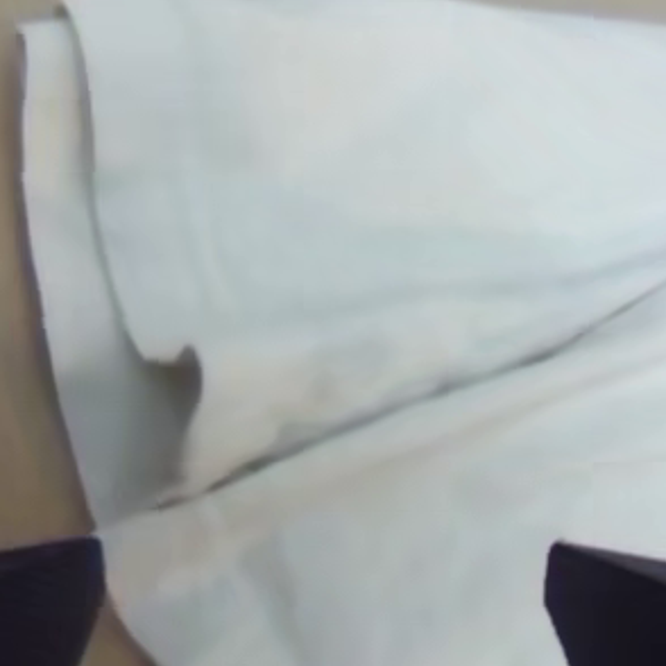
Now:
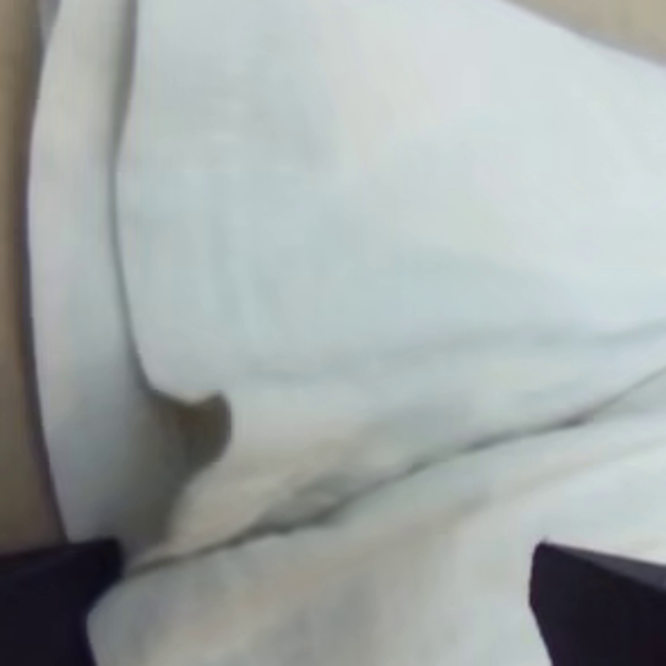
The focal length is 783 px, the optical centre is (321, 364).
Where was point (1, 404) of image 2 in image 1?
[30, 397]
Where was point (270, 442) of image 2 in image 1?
[247, 397]
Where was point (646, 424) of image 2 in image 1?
[625, 352]
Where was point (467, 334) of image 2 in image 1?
[425, 291]
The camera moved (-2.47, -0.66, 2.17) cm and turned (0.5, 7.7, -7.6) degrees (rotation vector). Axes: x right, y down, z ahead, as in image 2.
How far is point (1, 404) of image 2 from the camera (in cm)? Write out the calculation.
In image 1: (30, 397)
Lens distortion: too large to triangulate
Depth by eye ≈ 10.4 cm
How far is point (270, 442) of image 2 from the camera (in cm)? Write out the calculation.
In image 1: (247, 397)
Lens distortion: small
Corrected for the turn = (247, 397) rotated by (-0.5, -7.7, 7.6) degrees = (135, 387)
Disparity in x = 135 − 270 = -135 px
Pixels from centre = 135 − 321 = -186 px
Depth = (focal length × move right − pixels from centre × move ahead) / disparity = (783 × (-2.47) − (-186) × 2.17) / (-135) = (-1934.01 − (-403.62)) / (-135) = -1530.39 / (-135) = 11.3 cm
